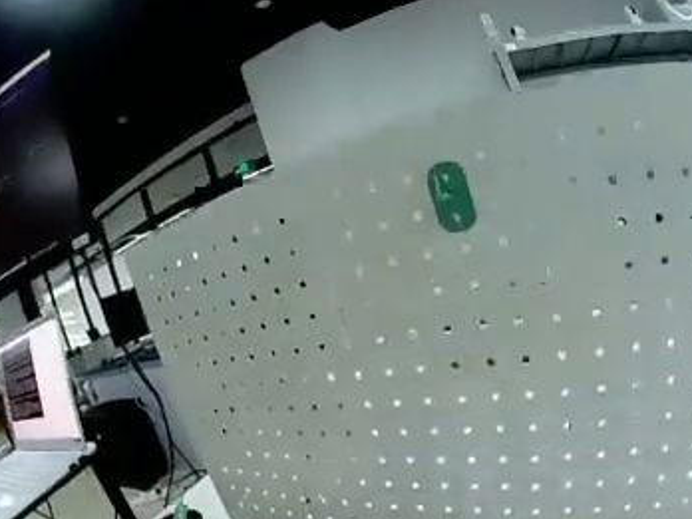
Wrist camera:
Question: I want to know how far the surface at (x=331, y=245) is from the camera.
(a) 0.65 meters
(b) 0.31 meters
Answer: b

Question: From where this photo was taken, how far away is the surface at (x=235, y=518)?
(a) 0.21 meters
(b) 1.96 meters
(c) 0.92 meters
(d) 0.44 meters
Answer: d

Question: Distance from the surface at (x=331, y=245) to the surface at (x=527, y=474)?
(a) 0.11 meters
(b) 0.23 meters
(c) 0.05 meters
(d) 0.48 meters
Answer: b

